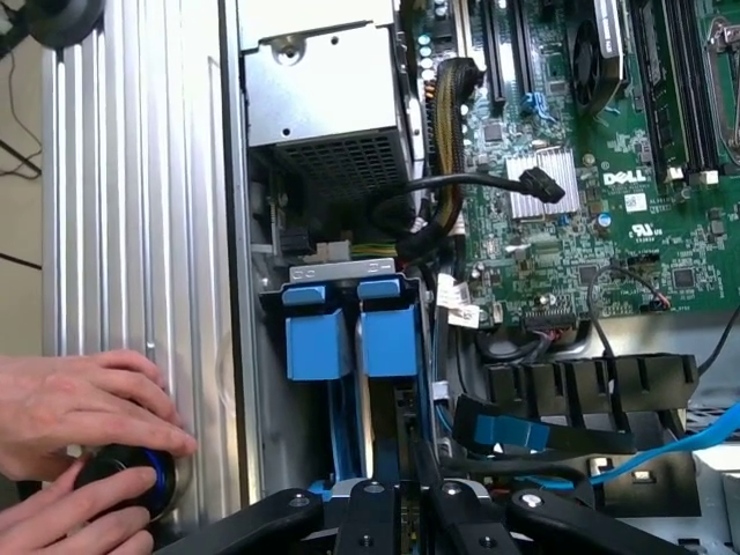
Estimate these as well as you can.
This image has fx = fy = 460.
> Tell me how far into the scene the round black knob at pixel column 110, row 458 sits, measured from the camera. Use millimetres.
Its depth is about 318 mm.
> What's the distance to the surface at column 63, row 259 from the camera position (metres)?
Roughly 0.40 m.
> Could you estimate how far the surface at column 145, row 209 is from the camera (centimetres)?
Looks like 39 cm.
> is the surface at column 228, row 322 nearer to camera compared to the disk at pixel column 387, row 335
No
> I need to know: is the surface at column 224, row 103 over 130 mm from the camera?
Yes
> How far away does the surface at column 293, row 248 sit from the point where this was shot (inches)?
The depth is 8 in.
